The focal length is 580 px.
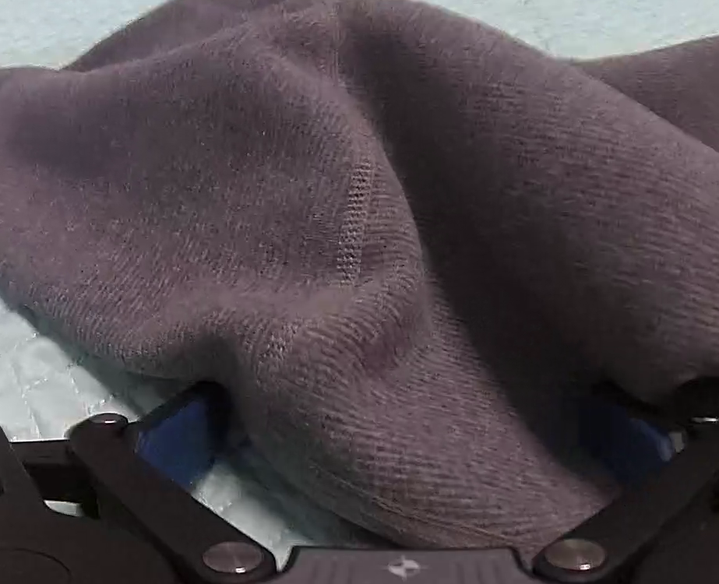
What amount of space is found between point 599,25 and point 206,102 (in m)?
0.349

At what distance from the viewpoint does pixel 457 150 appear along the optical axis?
0.464ft

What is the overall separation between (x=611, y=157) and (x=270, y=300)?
8.5cm

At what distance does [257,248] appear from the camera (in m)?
0.139

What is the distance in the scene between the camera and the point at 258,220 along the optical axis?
14.2cm

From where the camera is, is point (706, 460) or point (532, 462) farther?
point (532, 462)

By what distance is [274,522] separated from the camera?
125 mm

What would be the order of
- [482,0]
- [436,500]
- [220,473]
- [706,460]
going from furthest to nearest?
1. [482,0]
2. [220,473]
3. [436,500]
4. [706,460]

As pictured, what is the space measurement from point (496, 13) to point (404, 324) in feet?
1.036

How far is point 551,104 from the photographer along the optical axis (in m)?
0.132

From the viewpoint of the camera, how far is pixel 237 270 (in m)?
0.139

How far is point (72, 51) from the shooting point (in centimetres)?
28.1

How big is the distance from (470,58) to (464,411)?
0.090 metres

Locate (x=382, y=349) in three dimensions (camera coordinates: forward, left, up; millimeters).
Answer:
(124, -5, -12)

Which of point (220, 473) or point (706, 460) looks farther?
point (220, 473)

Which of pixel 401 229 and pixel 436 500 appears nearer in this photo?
pixel 436 500

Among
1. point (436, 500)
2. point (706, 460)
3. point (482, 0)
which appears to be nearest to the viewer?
point (706, 460)

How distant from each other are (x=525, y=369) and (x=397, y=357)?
1.31 inches

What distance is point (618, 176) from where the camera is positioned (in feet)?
0.398

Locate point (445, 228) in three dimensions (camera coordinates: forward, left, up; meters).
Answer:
(0.146, -0.022, 0.016)

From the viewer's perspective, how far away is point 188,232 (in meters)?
0.148

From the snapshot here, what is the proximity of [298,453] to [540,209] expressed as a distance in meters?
0.077

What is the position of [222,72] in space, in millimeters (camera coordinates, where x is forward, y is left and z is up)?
(150, 39, 60)
